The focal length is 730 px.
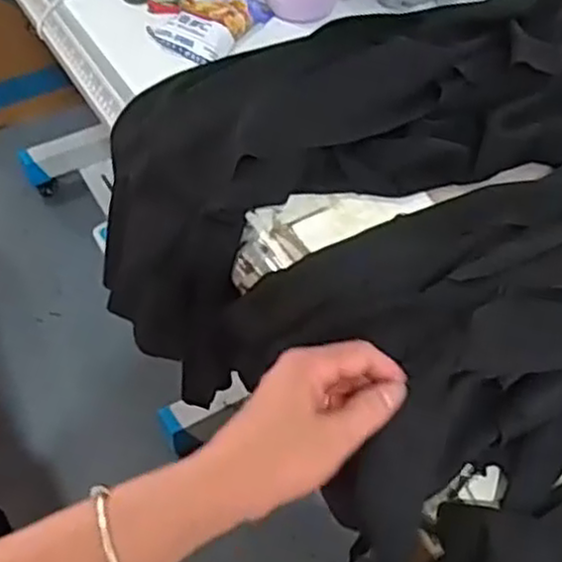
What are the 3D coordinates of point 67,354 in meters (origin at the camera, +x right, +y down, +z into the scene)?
(-0.411, 0.142, 1.407)

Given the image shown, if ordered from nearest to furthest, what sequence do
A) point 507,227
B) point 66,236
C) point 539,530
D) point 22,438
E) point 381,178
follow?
point 539,530 < point 507,227 < point 381,178 < point 22,438 < point 66,236

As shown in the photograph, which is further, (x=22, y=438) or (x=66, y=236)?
(x=66, y=236)

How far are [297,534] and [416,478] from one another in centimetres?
83.8

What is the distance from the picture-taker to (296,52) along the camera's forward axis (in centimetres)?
65.8

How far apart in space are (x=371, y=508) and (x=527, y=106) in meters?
0.383

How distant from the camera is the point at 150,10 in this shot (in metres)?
0.780

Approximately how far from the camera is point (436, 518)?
0.447 m

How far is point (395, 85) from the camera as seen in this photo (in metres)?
0.611

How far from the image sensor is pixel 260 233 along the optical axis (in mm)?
576

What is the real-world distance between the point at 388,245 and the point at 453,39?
0.758 feet

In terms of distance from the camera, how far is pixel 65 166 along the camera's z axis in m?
1.631

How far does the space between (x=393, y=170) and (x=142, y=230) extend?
21.8 centimetres

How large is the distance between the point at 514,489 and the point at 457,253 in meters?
0.167

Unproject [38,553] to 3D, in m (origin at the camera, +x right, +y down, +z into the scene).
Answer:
(-0.110, 0.124, 0.331)

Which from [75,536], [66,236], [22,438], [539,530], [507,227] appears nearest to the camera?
[75,536]

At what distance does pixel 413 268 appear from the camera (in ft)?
1.685

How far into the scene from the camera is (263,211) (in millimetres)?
582

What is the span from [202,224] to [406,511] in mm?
275

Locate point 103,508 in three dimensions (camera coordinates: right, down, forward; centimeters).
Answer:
(-8.6, 11.1, 35.4)

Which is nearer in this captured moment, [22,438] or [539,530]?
[539,530]

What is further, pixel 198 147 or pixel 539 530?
pixel 198 147

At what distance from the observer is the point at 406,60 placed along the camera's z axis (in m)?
0.623
